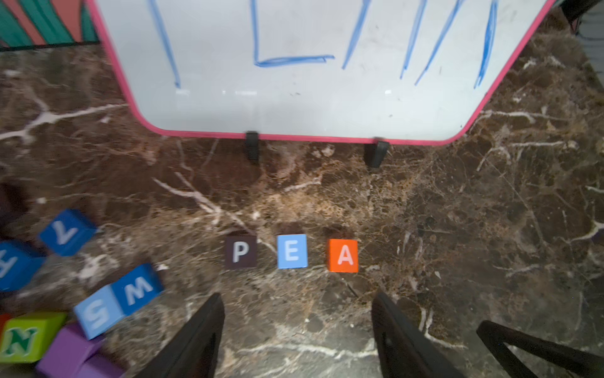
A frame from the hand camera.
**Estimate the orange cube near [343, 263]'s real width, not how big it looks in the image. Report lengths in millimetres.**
It measures about 30 mm.

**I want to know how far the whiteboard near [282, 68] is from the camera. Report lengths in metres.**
It's 0.184 m away.

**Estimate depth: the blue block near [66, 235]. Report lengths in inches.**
That's 7.6 in.

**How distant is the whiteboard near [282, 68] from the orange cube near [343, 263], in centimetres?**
About 18.0 cm.

